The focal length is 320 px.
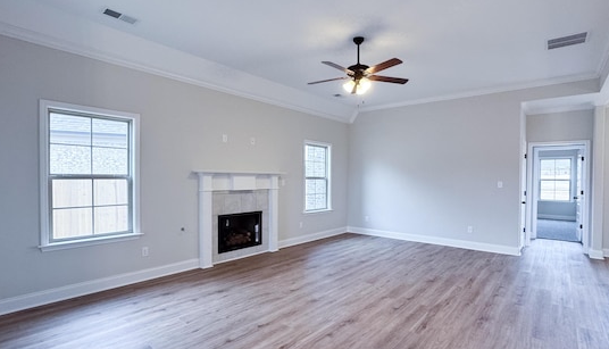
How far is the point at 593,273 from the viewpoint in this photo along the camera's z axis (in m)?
4.59

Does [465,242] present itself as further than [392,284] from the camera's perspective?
Yes

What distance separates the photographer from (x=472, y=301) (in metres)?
3.54

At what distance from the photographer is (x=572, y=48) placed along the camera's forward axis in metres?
4.02

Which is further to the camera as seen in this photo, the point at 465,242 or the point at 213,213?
the point at 465,242

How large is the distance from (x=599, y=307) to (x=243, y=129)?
5.17 metres

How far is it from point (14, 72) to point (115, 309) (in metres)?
2.56

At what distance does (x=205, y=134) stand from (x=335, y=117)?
3.41 metres

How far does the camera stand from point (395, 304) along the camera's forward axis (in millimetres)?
3463

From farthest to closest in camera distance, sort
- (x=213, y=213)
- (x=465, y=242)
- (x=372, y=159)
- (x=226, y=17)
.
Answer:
(x=372, y=159) > (x=465, y=242) > (x=213, y=213) > (x=226, y=17)

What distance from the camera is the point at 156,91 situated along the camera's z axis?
14.3 ft

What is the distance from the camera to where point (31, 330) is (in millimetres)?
2824

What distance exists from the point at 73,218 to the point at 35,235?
38 cm

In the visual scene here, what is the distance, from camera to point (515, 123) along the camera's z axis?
5.64 meters

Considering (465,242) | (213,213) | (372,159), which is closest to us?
(213,213)

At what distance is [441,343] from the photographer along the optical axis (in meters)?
2.63

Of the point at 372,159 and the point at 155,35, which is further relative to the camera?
the point at 372,159

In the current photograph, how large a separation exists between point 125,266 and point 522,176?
6.46 metres

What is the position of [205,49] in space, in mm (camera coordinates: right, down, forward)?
(-1287, -1614, 4279)

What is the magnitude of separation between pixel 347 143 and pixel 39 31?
232 inches

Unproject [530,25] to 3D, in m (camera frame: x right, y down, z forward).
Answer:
(2.39, -1.57, 3.47)

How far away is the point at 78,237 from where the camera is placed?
146 inches

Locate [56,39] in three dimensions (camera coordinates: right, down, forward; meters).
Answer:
(-2.59, -1.41, 3.47)
